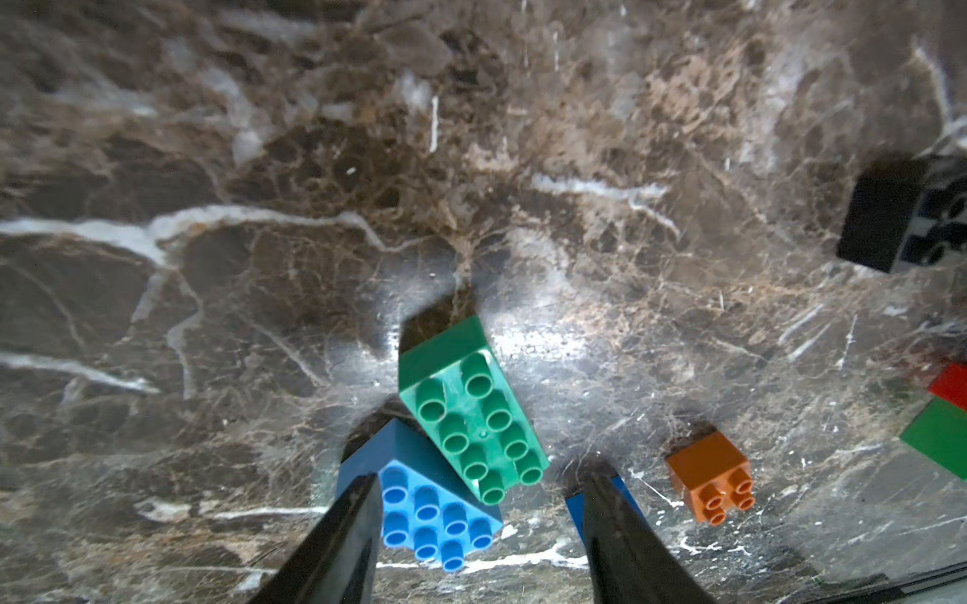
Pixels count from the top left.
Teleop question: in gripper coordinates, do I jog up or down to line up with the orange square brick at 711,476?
Down

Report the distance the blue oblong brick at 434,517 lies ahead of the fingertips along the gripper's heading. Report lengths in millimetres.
16 millimetres

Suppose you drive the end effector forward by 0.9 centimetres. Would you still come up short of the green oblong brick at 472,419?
Yes

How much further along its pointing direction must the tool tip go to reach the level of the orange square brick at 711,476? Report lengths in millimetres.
50 millimetres

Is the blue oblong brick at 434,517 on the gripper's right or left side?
Left

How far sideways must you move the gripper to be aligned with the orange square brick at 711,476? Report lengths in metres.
Right by 0.114 metres

